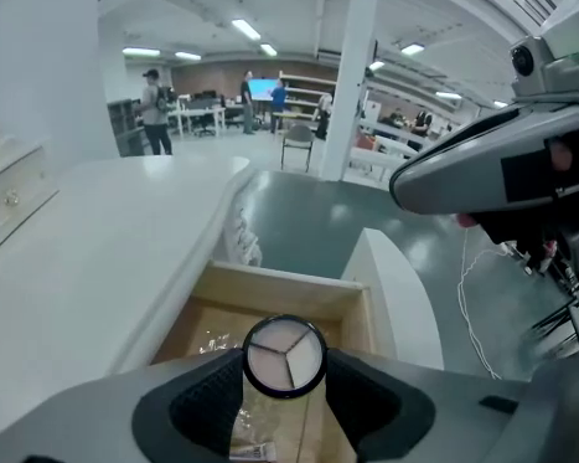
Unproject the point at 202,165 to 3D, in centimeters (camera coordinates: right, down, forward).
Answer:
(-11.9, -9.4, 24.2)

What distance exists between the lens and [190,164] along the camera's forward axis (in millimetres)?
245

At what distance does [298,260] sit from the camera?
1.32 m

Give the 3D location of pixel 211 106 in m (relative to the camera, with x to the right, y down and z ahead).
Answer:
(-2.115, -3.550, 4.567)

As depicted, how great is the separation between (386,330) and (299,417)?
0.13 m

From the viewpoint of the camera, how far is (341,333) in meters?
0.21

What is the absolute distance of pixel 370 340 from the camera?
0.14m

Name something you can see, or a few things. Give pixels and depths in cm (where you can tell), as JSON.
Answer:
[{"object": "small tube", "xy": [252, 452]}, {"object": "round black-rimmed compact", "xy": [283, 355], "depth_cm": 8.8}, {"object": "white vanity", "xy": [70, 278]}]

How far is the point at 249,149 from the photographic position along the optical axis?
357.1cm

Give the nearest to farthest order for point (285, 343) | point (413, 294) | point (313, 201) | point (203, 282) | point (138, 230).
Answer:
point (285, 343), point (138, 230), point (413, 294), point (203, 282), point (313, 201)

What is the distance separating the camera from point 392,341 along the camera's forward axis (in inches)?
4.61

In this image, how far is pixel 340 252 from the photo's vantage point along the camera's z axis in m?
1.43

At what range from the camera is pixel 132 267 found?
0.318ft

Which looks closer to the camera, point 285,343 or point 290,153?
point 285,343

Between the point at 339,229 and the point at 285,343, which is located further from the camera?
the point at 339,229

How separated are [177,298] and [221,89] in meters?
6.25

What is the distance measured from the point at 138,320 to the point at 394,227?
210.9 centimetres

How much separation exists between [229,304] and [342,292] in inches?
5.71
